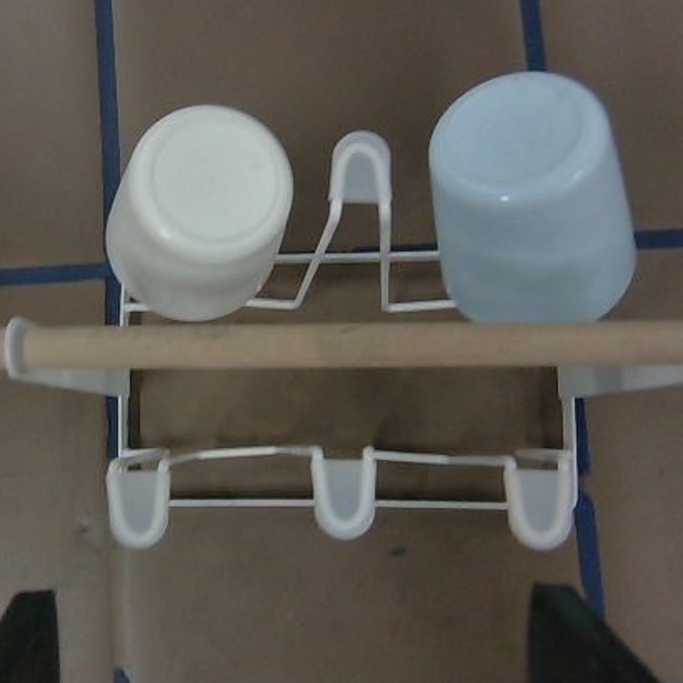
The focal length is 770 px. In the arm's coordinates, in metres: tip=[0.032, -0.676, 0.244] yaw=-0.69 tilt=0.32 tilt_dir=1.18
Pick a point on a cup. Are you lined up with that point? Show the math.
Cup: at (200, 209)
Where the gripper would land: (305, 531)
Error right in the picture ≈ -0.029 m
Error up in the picture ≈ 0.117 m
Picture right, in the arm's axes = (cos(yaw), sin(yaw)) = (cos(-0.69), sin(-0.69)) = (0.771, -0.637)
Picture up, in the arm's axes = (-sin(yaw), cos(yaw)) = (0.637, 0.771)
Move = error right * picture right + error up * picture up = -0.029 * (0.771, -0.637) + 0.117 * (0.637, 0.771) = (0.052, 0.109) m
Target = tip + move = (0.032, -0.676) + (0.052, 0.109) = (0.084, -0.567) m
Distance to move = sqrt(0.052^2 + 0.109^2) = 0.121 m
Lined up (within 0.02 m)? 0.121 >= 0.02, so no
